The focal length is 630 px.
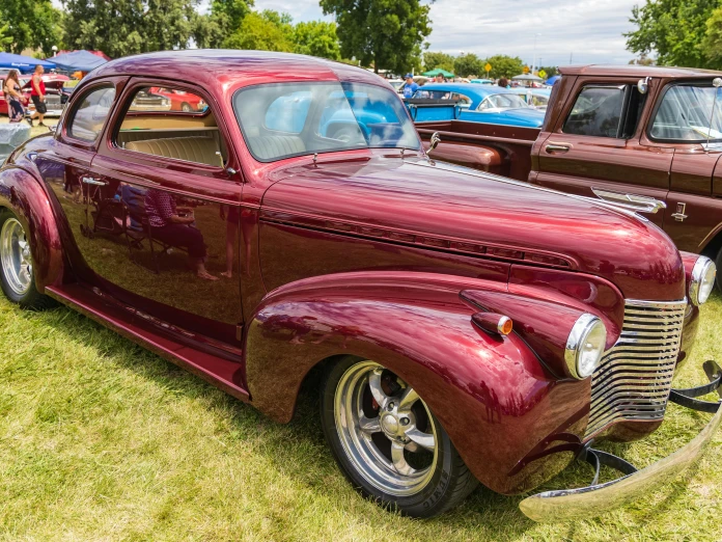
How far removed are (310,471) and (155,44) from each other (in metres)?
47.9

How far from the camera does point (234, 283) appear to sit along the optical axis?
317 centimetres

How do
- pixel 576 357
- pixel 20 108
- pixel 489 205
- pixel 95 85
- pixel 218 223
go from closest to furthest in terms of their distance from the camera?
pixel 576 357, pixel 489 205, pixel 218 223, pixel 95 85, pixel 20 108

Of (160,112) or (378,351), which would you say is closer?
(378,351)

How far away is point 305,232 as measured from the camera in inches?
113

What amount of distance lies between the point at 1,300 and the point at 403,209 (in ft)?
11.7

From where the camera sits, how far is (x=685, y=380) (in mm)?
3847

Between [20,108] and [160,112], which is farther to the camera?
[20,108]

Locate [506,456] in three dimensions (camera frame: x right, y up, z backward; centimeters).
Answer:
(49, -63, -216)

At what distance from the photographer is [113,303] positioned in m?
3.92

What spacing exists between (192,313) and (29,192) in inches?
64.1

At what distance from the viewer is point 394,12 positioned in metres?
49.0

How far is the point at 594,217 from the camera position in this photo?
250 cm

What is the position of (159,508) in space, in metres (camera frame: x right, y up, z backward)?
(-0.84, -0.99, -2.64)

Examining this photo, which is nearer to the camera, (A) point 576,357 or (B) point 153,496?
(A) point 576,357

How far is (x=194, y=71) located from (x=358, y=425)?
6.67ft

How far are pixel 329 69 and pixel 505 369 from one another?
2236 mm

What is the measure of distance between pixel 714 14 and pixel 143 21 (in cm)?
3586

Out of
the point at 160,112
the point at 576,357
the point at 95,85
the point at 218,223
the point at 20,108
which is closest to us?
the point at 576,357

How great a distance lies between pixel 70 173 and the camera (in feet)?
13.0

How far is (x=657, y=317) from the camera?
2.46m

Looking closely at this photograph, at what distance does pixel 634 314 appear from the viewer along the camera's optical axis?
2.44 meters

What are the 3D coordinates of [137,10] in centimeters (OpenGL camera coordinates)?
(-1589, 1847, -4479)
